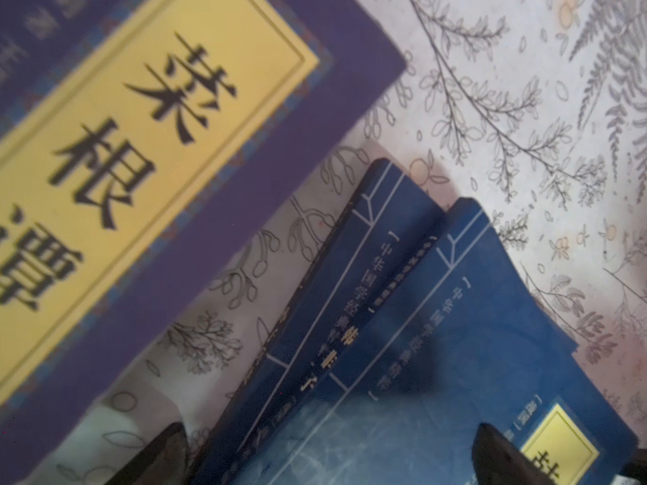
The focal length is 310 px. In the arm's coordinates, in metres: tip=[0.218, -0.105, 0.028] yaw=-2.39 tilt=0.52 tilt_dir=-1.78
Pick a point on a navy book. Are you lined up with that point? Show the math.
Navy book: at (390, 215)
Where the gripper would land: (334, 435)
Error right in the picture ~ 0.023 m
Error up in the picture ~ 0.062 m
Picture right, in the arm's axes = (cos(yaw), sin(yaw)) = (cos(-2.39), sin(-2.39)) = (-0.731, -0.683)
Picture up, in the arm's axes = (-sin(yaw), cos(yaw)) = (0.683, -0.731)
Move = error right * picture right + error up * picture up = 0.023 * (-0.731, -0.683) + 0.062 * (0.683, -0.731) = (0.026, -0.061) m
New position = tip + move = (0.218, -0.105) + (0.026, -0.061) = (0.244, -0.166) m
Length of the move = sqrt(0.026**2 + (-0.061)**2) = 0.066 m
Lined up (within 0.02 m)? 0.066 >= 0.02, so no
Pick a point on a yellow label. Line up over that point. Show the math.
Yellow label: at (23, 244)
Where the gripper would land: (334, 435)
Error right in the picture ~ -0.064 m
Error up in the picture ~ 0.059 m
Picture right, in the arm's axes = (cos(yaw), sin(yaw)) = (cos(-2.39), sin(-2.39)) = (-0.731, -0.683)
Picture up, in the arm's axes = (-sin(yaw), cos(yaw)) = (0.683, -0.731)
Move = error right * picture right + error up * picture up = -0.064 * (-0.731, -0.683) + 0.059 * (0.683, -0.731) = (0.087, 0.001) m
New position = tip + move = (0.218, -0.105) + (0.087, 0.001) = (0.305, -0.104) m
Length of the move = sqrt(0.087**2 + 0.001**2) = 0.087 m
Already lined up (within 0.02 m)? 0.087 >= 0.02, so no
